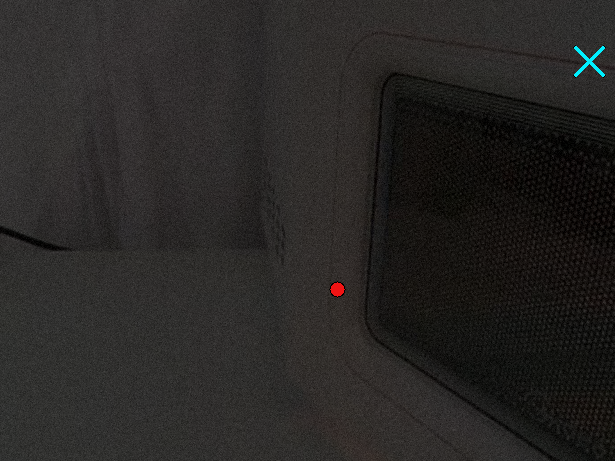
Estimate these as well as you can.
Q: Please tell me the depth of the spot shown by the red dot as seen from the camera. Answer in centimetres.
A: 34.9
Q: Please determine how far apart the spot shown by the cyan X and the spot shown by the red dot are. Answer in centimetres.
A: 17.4
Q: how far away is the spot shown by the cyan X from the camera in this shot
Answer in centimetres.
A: 21.1
